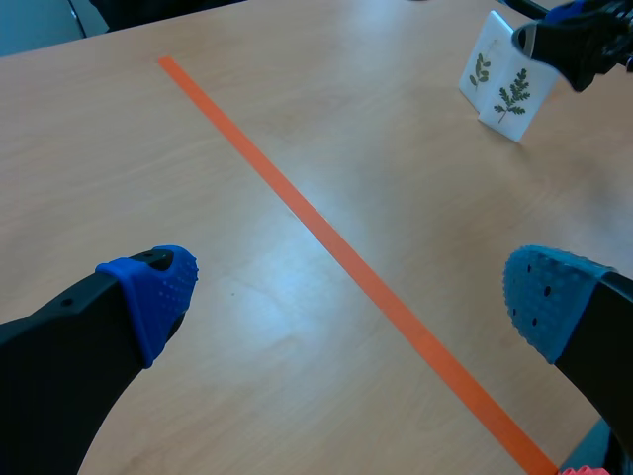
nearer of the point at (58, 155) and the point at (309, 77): The point at (58, 155).
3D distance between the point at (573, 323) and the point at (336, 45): 0.537m.
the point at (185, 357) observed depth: 0.283m.
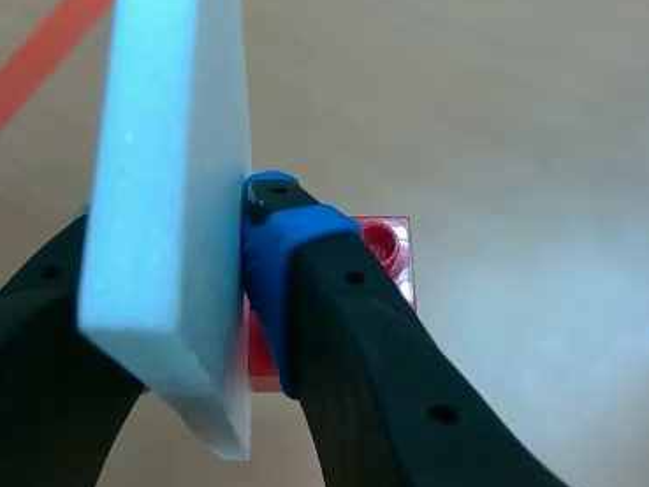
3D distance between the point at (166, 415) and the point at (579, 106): 0.185m.
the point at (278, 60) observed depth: 0.266m.
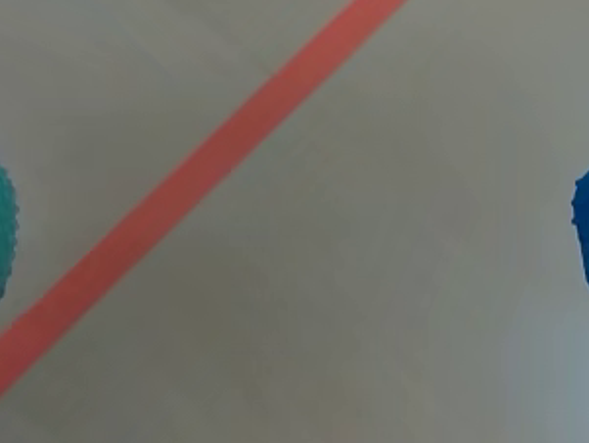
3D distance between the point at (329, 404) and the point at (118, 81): 0.180m.
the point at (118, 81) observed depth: 0.361m.
